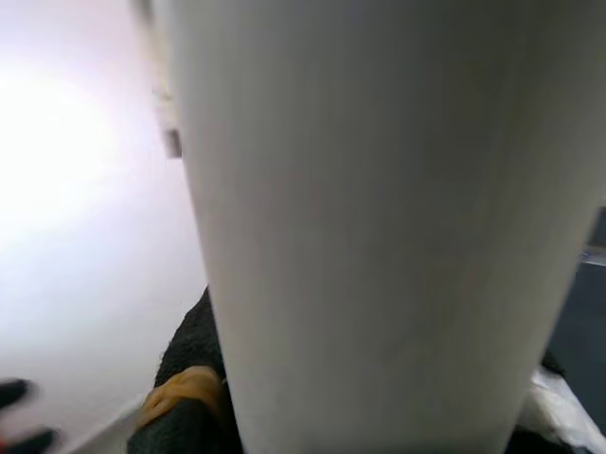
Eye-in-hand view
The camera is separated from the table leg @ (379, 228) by 4.4 cm.
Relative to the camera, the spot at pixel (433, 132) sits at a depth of 4.1 cm.
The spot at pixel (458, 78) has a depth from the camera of 3.9 cm.
